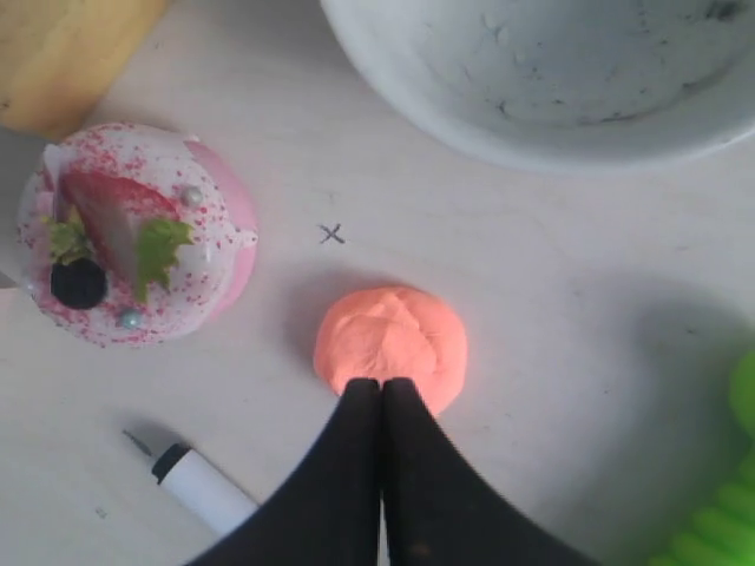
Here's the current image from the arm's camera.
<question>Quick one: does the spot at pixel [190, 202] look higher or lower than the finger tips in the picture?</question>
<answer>higher</answer>
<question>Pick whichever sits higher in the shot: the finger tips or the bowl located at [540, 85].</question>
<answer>the bowl located at [540, 85]</answer>
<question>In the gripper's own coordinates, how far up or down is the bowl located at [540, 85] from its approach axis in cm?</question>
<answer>up 6.2</answer>
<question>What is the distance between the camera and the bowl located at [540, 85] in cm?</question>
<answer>16.9</answer>
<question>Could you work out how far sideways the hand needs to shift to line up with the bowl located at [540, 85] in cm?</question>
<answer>right 4.7</answer>
